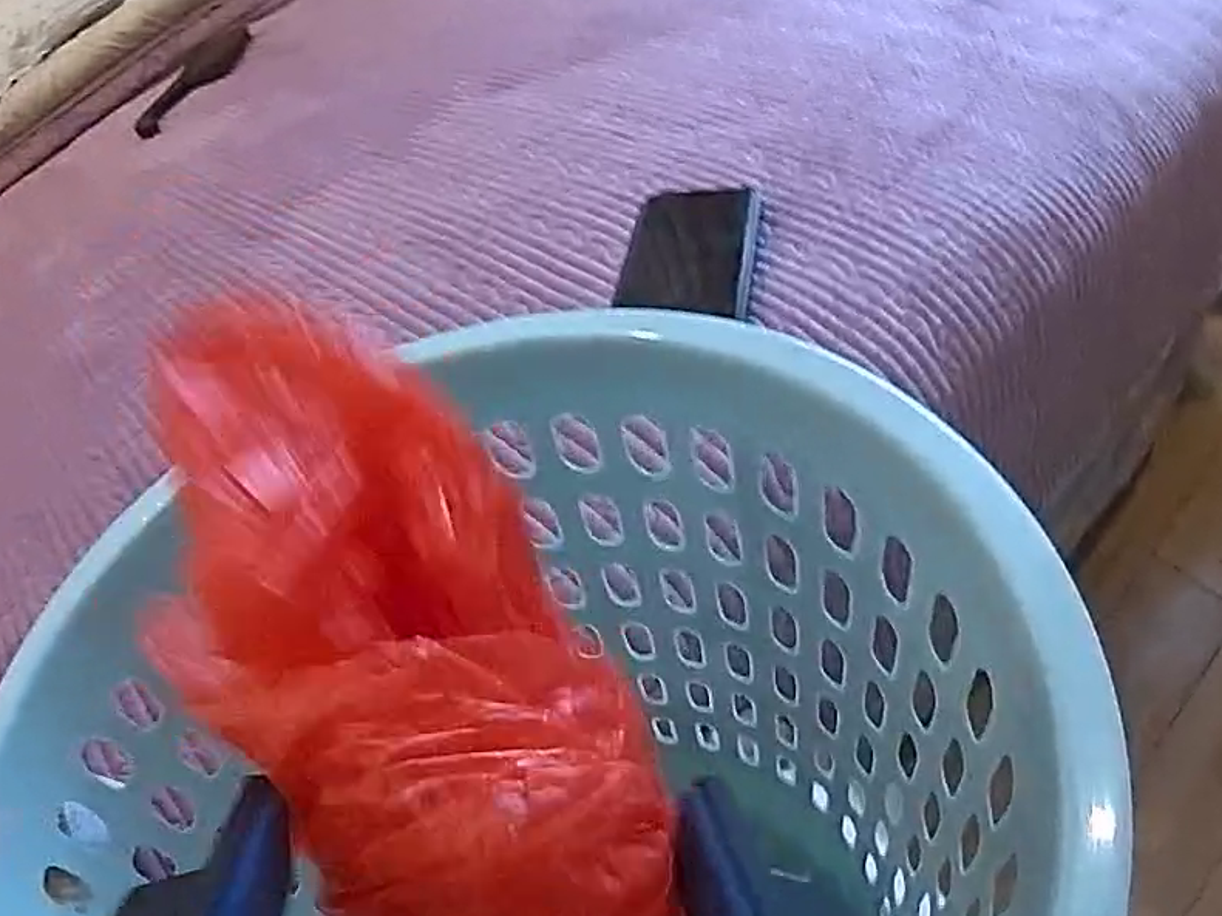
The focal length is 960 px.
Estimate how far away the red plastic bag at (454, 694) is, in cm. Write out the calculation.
Real size ≈ 4.3 cm
Edge pixels: (279, 787), (569, 634)
Apparent size = √((569 - 279)² + (787 - 634)²) = 328 px
Distance from the camera = focal length × real size / apparent size = 960 × 4.3 / 328 = 12.6 cm
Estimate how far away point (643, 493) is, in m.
0.27
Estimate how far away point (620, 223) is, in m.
0.58
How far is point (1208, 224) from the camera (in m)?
0.60
